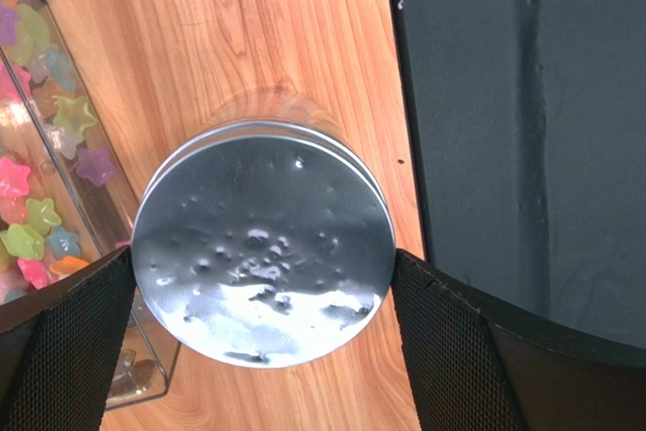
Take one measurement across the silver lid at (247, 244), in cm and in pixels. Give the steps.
True span ≈ 7.8 cm
Opposite edges: (132, 244), (393, 244)
Apparent span = 393 - 132 = 261 px
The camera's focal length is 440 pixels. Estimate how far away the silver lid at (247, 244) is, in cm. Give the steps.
Depth = focal length × true span / apparent span = 440 × 7.8 / 261 = 13.1 cm
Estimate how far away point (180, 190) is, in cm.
12.4
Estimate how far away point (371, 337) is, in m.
0.27
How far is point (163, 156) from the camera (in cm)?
23.5
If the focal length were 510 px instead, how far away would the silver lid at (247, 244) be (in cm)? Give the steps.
Depth = focal length × true span / apparent span = 510 × 7.8 / 261 = 15.2 cm
